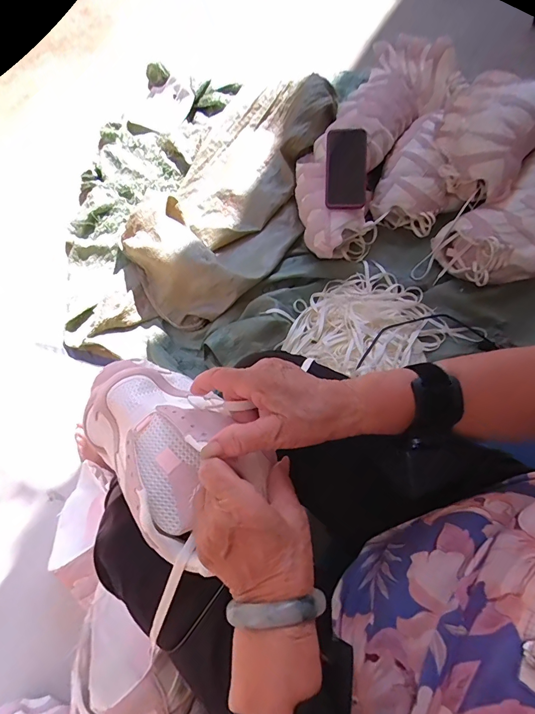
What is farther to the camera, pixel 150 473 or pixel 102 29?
pixel 102 29

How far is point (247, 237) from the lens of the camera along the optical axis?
89.4 cm

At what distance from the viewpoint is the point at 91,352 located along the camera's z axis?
84.3 centimetres

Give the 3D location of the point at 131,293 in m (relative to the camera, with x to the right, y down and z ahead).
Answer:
(-0.300, -0.140, 0.853)

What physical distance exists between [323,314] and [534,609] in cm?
64.8

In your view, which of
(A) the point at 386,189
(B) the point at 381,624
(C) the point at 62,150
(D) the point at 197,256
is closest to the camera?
(B) the point at 381,624

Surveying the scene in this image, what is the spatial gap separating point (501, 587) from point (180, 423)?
243mm

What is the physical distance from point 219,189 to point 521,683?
3.132 ft

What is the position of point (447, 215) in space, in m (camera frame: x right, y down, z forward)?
(0.410, -0.324, 0.887)

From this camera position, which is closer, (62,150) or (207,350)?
(207,350)

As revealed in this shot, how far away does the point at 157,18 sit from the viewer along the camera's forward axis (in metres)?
1.232

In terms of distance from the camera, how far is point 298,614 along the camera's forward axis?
24.1 cm

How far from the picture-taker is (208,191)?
93.6 cm

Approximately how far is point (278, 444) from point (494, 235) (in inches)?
28.62

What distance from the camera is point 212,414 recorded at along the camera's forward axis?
0.339 metres

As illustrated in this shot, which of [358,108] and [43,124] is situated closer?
[358,108]

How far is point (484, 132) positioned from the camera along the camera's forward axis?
0.760 meters

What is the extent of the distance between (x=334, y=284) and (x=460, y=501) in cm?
61.1

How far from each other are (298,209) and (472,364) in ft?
2.263

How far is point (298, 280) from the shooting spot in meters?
0.859

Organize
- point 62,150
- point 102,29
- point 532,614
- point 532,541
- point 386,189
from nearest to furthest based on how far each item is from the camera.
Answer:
point 532,614
point 532,541
point 386,189
point 62,150
point 102,29

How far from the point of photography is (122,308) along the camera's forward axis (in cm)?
84.1

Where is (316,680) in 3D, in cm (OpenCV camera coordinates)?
(2.9, 19.2, 23.0)
